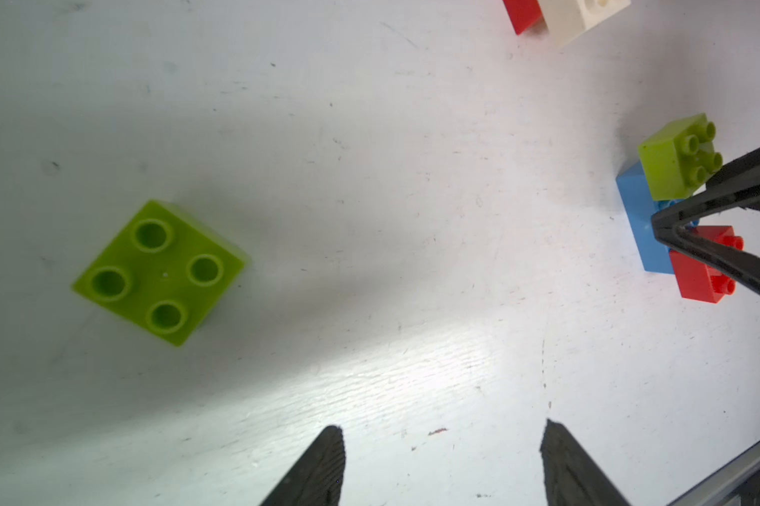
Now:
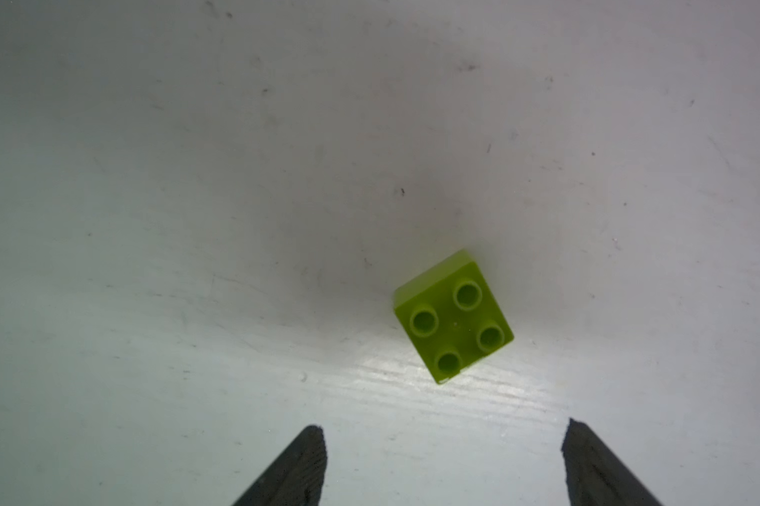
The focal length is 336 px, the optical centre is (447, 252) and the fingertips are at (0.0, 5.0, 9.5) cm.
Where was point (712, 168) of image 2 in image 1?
[398, 49]
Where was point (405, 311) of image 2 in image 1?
[83, 283]
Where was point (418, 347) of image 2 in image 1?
[118, 312]
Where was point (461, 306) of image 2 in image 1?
[147, 249]
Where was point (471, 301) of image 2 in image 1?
[161, 240]
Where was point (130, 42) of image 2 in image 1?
out of view
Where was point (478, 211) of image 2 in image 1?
[166, 158]
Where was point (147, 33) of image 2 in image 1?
out of view
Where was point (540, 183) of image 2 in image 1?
[229, 109]
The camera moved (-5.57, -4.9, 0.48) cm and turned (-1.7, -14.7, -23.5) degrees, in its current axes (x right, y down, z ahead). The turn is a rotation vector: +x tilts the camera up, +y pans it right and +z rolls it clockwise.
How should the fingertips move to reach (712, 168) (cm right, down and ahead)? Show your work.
Match in image 1: (398, 49)
Lens distortion: small
Without the rotation = (398, 49) rotated by (1.7, 14.7, 23.5) degrees = (574, 45)
Parallax in x = 574 − 712 = -138 px
Pixels from centre = 574 − 447 = 127 px
Depth = (focal length × move right − pixels from centre × move ahead) ÷ parallax = (336 × (-5.57) − 127 × 0.48) ÷ (-138) = (-1871.52 − 60.96) ÷ (-138) = -1932.48 ÷ (-138) = 14.0 cm
Right of the camera ≈ 11.1 cm
Down from the camera ≈ -3.3 cm
Offset = (right, down, depth) − fingertips = (11.1, -3.3, 14.0) − (0.0, 5.0, 9.5) = (11.1, -8.3, 4.5) cm
Between the fingers? no
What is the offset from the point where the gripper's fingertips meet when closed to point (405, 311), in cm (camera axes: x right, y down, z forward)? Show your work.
Match in image 1: (83, 283)
Lens distortion: small
Without the rotation = (83, 283) rotated by (1.7, 14.7, 23.5) degrees = (245, 164)
Parallax in x = 245 − 405 = -160 px
Pixels from centre = 245 − 447 = -202 px
Depth = (focal length × move right − pixels from centre × move ahead) ÷ parallax = (336 × (-5.57) − (-202) × 0.48) ÷ (-160) = (-1871.52 − (-96.96)) ÷ (-160) = -1774.56 ÷ (-160) = 11.1 cm
Right of the camera = (x − centre x) × depth ÷ focal length = (405 − 447) × 11.1 ÷ 336 = -1.4 cm
Down from the camera = (y − centre y) × depth ÷ focal length = (311 − 252) × 11.1 ÷ 336 = 1.9 cm
Offset = (right, down, depth) − fingertips = (-1.4, 1.9, 11.1) − (0.0, 5.0, 9.5) = (-1.4, -3.1, 1.6) cm
Between the fingers? no
